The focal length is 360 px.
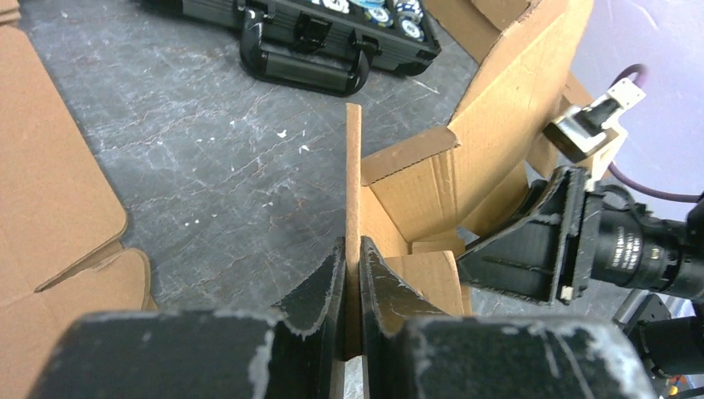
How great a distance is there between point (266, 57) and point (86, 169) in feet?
0.615

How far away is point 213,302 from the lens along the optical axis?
0.252m

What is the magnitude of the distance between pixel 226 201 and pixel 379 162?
0.503 ft

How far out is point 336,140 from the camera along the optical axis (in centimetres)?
37.1

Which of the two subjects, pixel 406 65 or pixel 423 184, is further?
pixel 406 65

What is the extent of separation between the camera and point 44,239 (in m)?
0.206

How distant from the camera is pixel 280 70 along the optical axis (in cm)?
35.3

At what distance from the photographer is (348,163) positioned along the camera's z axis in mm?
125

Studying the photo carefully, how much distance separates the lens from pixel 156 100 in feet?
0.975

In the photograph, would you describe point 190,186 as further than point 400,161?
Yes

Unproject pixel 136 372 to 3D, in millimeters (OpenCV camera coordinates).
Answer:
(-19, 14, 30)

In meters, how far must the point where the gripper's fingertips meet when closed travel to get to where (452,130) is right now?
0.082

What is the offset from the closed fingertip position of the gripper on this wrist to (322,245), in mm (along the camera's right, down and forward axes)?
(-28, 20, 162)

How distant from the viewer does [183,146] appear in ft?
0.957

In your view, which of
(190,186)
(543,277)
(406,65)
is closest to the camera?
(543,277)

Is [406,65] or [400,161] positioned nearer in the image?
[400,161]

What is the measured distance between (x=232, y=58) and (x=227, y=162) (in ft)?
0.395

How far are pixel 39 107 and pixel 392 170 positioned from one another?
22.6 centimetres

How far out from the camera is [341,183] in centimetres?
35.0

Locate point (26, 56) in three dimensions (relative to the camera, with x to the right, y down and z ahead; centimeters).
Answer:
(-21.5, -9.4, 23.2)

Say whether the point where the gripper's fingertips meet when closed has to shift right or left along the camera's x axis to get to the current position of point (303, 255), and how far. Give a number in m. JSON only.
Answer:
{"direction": "left", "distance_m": 0.043}

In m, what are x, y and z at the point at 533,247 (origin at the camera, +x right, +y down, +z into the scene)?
(0.126, 0.033, 0.256)

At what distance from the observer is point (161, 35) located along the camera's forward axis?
1.074 ft

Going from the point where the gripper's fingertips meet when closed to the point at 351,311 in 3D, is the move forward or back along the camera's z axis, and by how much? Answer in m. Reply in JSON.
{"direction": "back", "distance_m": 0.038}

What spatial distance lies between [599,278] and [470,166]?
13.9 centimetres

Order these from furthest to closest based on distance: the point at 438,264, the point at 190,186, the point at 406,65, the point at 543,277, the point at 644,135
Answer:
the point at 644,135 > the point at 406,65 > the point at 190,186 > the point at 543,277 > the point at 438,264

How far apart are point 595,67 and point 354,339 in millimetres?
778
